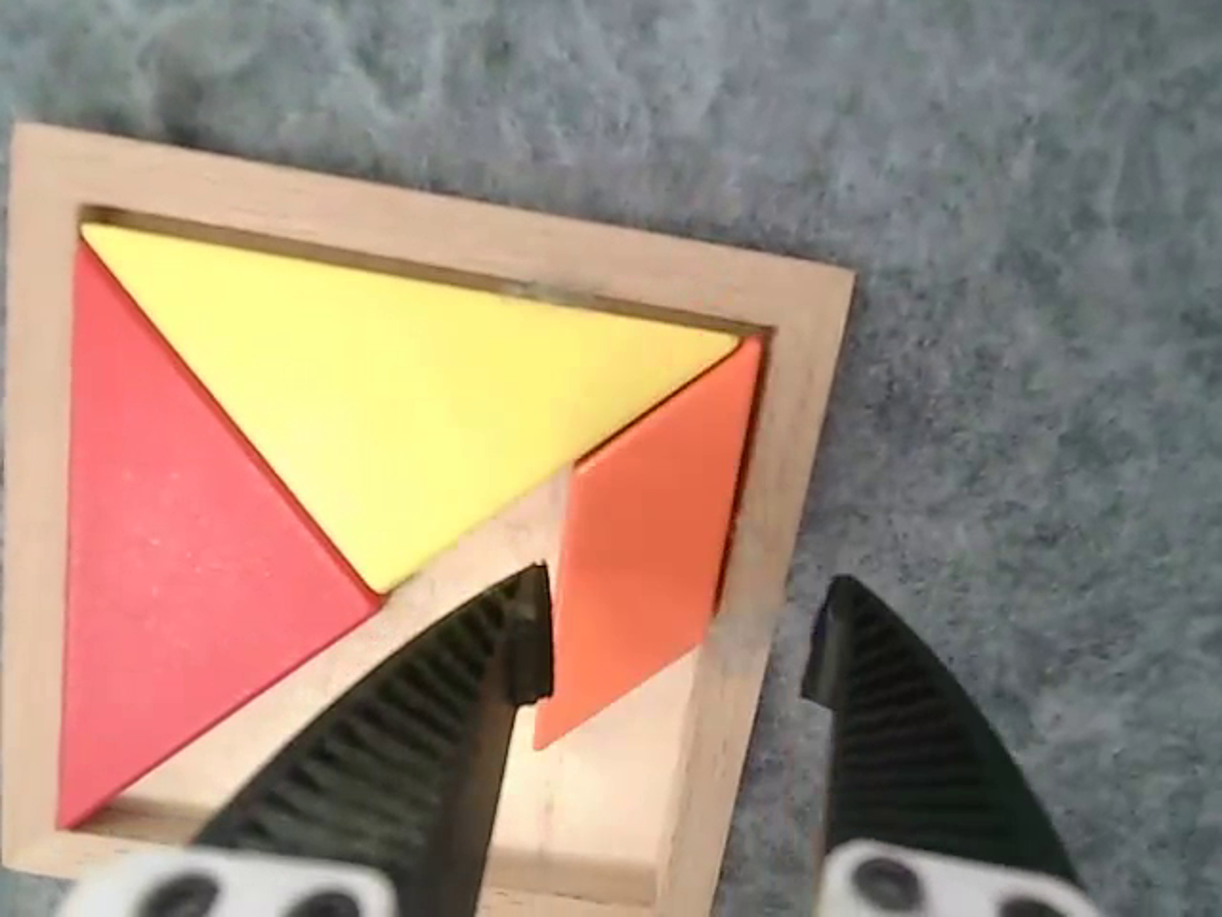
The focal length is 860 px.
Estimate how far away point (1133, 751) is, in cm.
15.3
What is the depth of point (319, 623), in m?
0.14
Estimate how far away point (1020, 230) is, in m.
0.14
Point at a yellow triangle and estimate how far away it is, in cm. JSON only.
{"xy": [421, 394], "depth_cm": 13.2}
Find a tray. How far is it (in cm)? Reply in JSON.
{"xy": [795, 478], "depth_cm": 13.6}
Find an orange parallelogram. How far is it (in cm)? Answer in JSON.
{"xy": [650, 535], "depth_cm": 13.7}
